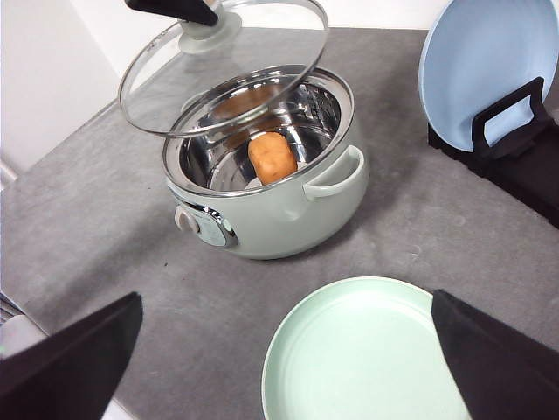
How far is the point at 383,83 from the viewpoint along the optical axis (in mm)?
681

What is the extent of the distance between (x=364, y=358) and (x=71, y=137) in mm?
781

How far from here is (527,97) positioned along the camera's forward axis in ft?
1.622

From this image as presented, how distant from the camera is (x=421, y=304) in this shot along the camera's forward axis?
392mm

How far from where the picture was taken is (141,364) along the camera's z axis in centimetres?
45.5

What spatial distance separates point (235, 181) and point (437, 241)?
0.276 metres

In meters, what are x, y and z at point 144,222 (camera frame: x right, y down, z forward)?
(-0.221, 0.022, 0.615)

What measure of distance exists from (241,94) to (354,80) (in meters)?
0.259

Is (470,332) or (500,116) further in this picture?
(500,116)

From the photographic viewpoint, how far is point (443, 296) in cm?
10.4

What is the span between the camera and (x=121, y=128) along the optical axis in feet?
2.719

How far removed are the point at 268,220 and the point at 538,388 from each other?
354mm

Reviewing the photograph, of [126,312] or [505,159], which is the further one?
[505,159]

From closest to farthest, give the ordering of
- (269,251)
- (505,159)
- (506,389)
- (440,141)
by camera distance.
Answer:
(506,389)
(269,251)
(505,159)
(440,141)

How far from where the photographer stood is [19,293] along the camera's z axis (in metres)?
0.587

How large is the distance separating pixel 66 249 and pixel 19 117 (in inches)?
40.30

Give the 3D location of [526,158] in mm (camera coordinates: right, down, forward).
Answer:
(293, -61, 487)

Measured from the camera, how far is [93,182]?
72.5 centimetres

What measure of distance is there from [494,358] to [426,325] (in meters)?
0.327

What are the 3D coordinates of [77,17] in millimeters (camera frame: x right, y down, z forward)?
(-740, -675, 1398)

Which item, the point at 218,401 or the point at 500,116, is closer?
the point at 218,401

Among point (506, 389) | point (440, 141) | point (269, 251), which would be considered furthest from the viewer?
point (440, 141)

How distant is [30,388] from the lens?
0.229ft
